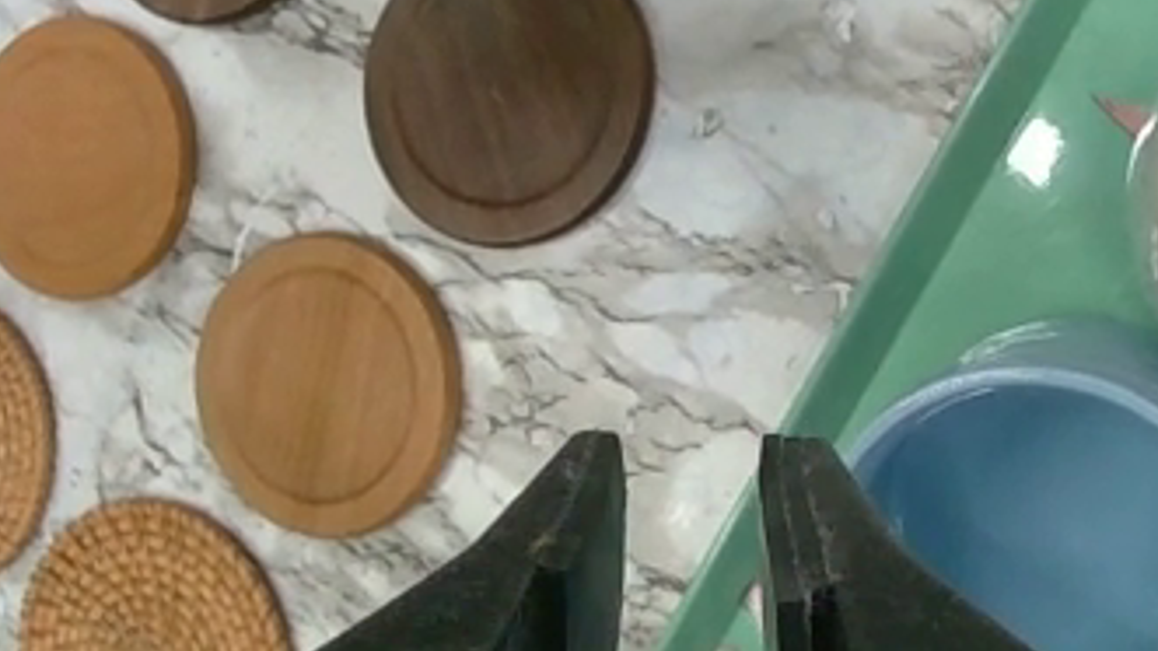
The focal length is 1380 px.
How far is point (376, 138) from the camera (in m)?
0.399
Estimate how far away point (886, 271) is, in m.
0.341
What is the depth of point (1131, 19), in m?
0.332
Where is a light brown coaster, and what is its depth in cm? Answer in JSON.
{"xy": [75, 131], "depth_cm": 43.5}
